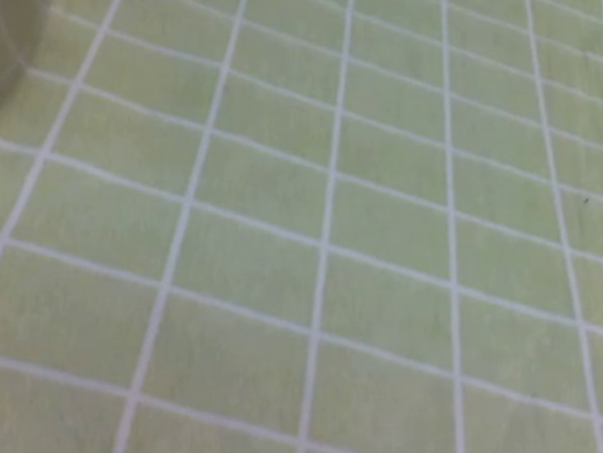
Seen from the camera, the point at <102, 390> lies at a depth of 270 mm.
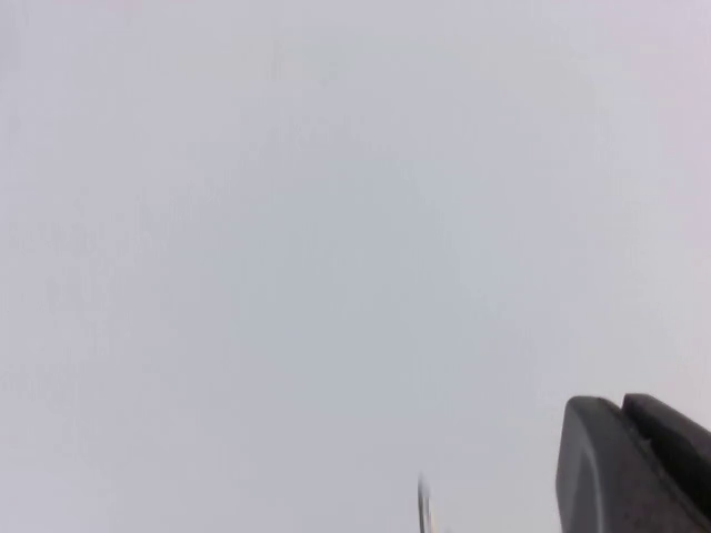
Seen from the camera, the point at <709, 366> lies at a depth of 465 mm.
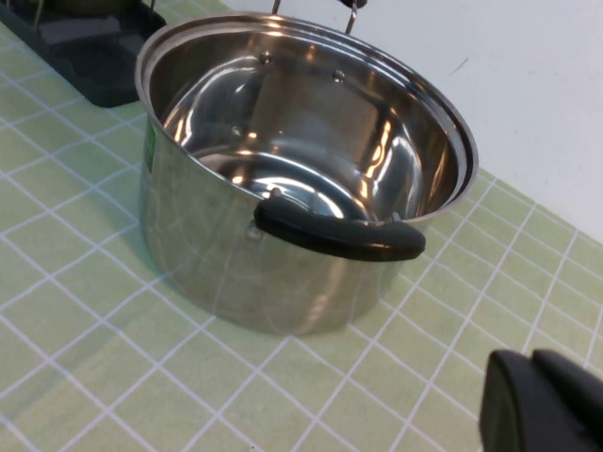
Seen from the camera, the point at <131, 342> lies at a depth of 364 mm.
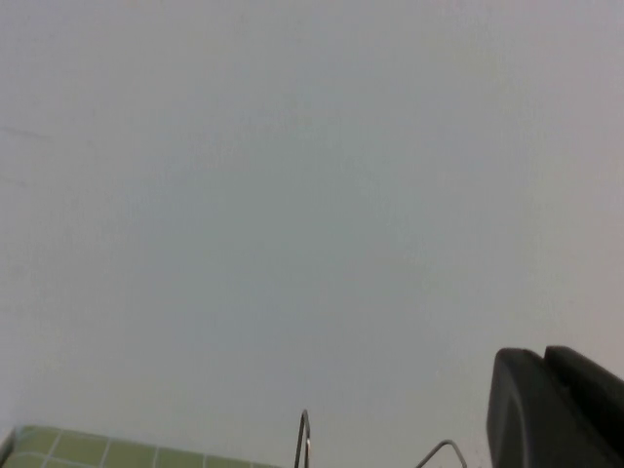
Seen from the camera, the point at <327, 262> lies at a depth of 564 mm.
